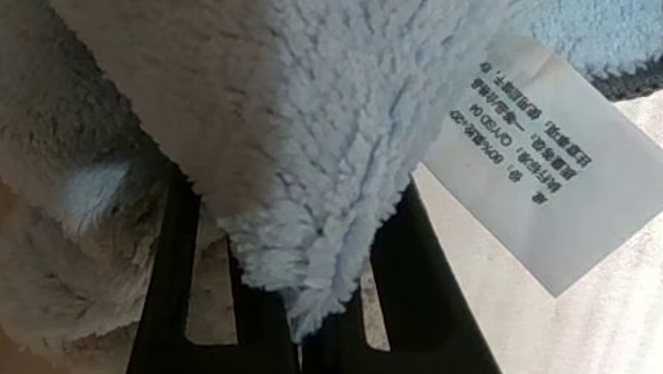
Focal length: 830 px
How far is point column 112, row 345 from where the picture was taken?
12.3 cm
How far is point column 571, row 12 from where the picture was taken?
11.4 cm
How far is point column 576, row 365 from where the picture was taken?
23.0 cm
How far is point column 321, row 321 from where the picture was taken?
9.0 cm
